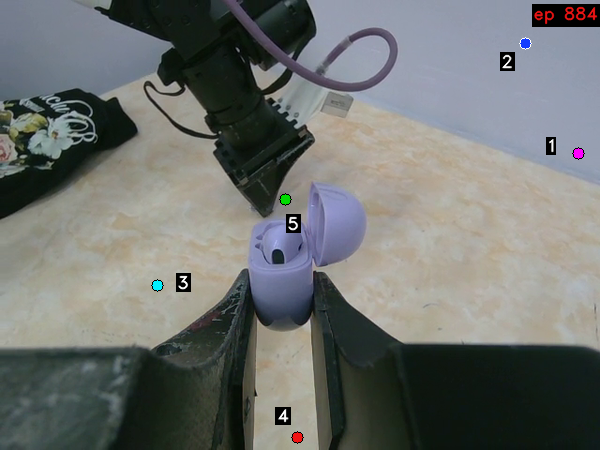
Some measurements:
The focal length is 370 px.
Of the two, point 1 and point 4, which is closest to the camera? It looks like point 4 is nearer.
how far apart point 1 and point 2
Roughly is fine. Best guess: 18 cm.
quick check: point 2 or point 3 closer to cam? Point 3 is nearer.
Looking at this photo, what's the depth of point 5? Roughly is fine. 49 cm from the camera.
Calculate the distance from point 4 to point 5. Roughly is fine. About 29 cm.
